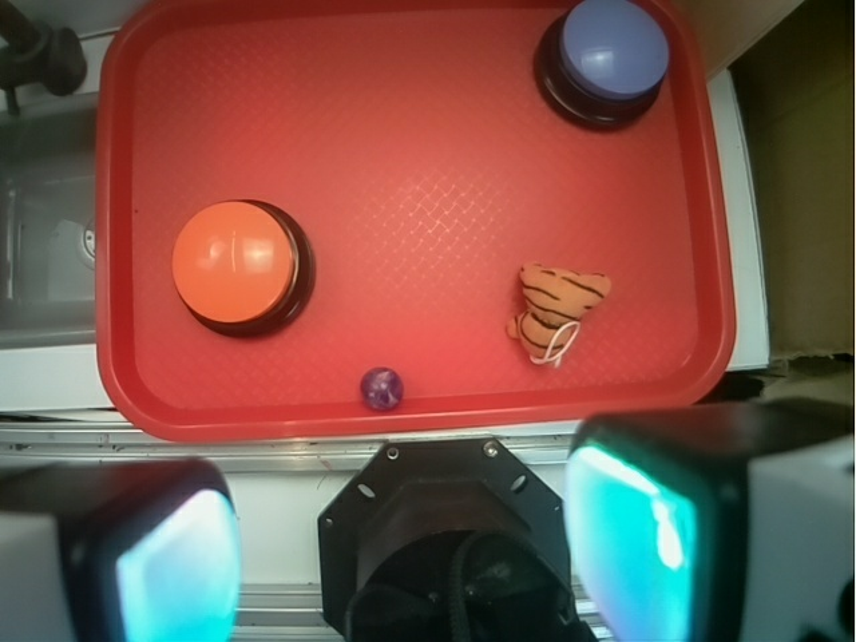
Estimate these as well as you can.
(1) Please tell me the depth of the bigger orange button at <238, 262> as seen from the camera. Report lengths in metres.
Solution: I'd say 0.244 metres.
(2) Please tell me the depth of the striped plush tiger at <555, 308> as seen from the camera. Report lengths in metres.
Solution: I'd say 0.250 metres.
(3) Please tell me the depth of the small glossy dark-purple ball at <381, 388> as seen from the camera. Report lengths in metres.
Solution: I'd say 0.262 metres.
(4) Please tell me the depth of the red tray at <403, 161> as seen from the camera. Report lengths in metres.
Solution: I'd say 0.284 metres.
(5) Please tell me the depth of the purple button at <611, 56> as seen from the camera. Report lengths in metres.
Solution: I'd say 0.259 metres.
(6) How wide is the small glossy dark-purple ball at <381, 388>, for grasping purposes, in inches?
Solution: It measures about 1.0 inches.
